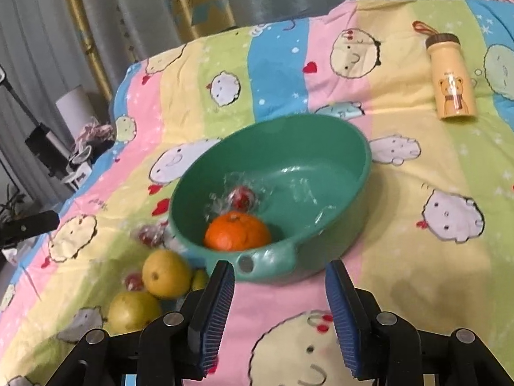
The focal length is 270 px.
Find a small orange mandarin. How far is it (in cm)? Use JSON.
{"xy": [237, 233], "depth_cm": 24.0}
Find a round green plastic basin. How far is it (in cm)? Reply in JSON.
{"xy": [340, 142], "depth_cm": 29.7}
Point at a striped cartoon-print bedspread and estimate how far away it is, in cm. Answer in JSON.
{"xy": [481, 248], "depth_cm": 19.7}
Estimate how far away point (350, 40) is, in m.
0.41
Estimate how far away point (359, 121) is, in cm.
44.7
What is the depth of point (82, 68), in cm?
99.4
